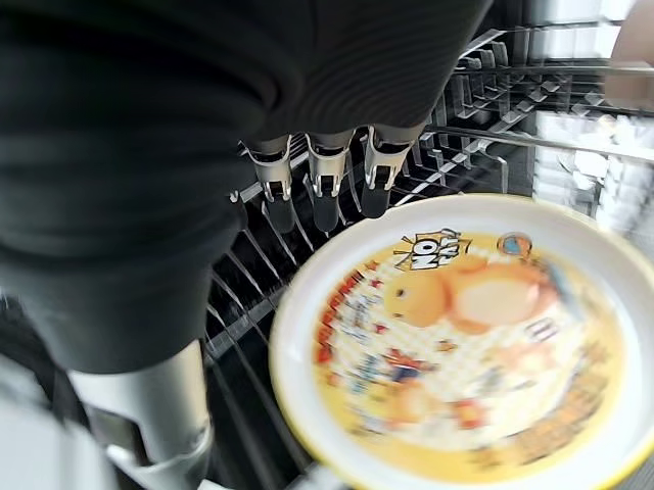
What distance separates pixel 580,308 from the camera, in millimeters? I'd estimate 189 mm.
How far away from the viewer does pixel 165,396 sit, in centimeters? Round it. Approximately 7 cm.
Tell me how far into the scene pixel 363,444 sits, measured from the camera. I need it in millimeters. Roughly 186 mm from the viewpoint.
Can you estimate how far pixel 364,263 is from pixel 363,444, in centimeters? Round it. Close to 12 cm.
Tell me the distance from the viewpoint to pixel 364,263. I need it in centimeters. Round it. Depth: 24 cm.
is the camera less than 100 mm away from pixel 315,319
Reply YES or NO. NO.
